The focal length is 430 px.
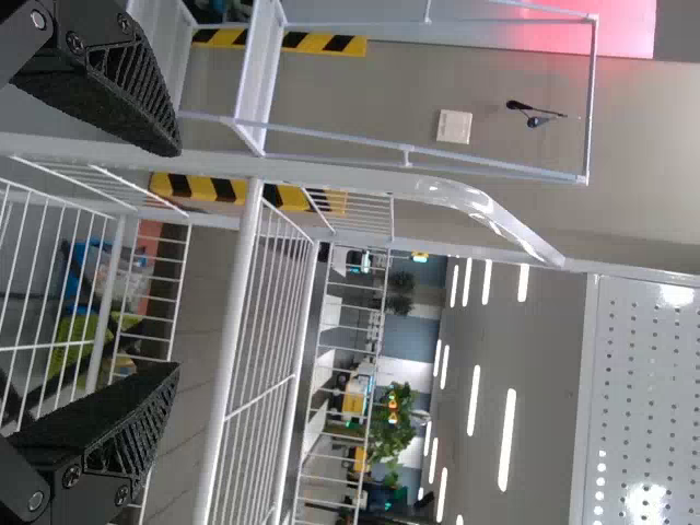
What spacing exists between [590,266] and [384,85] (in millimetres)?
1331

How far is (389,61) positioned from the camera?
5.480ft

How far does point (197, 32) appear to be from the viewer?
5.758ft

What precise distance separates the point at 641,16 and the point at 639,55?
156 millimetres

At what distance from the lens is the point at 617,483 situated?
1.615 feet

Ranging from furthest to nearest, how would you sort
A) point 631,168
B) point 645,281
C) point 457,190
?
point 631,168, point 645,281, point 457,190

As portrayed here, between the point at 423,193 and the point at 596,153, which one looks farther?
the point at 596,153

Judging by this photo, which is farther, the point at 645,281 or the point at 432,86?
the point at 432,86

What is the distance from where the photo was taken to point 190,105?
1740 millimetres

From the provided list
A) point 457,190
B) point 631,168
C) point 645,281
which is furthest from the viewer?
point 631,168

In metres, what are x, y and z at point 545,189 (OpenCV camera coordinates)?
(0.701, -0.245, 1.530)

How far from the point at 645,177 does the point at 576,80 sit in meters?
0.433

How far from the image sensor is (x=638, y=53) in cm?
157.6

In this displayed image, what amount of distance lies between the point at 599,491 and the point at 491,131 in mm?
1336

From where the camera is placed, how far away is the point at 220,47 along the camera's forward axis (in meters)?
1.759

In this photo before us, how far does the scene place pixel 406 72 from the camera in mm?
1655

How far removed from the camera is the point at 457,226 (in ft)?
5.283

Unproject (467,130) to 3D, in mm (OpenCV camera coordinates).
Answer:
(438, -472, 1587)

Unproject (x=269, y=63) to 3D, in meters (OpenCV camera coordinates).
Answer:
(-0.296, -0.725, 1.596)

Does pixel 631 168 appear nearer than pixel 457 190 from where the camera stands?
No

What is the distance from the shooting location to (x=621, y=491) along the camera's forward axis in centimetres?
49.1

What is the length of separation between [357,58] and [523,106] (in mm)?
660

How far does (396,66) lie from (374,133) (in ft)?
0.950
